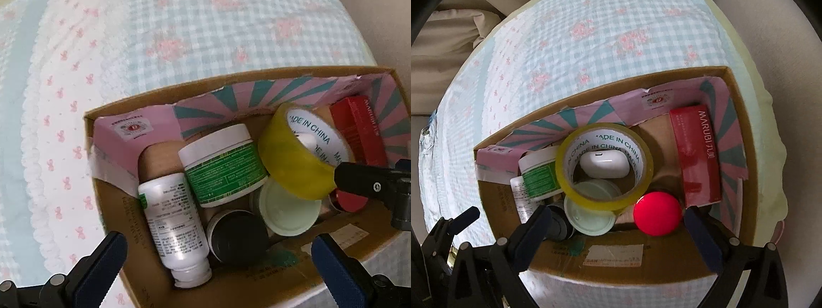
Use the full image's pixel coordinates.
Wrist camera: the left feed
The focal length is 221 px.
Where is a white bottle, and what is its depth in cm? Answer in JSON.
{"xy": [174, 224], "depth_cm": 17.9}
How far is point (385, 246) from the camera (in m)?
0.152
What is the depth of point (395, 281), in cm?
25.1
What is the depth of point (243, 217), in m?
0.190
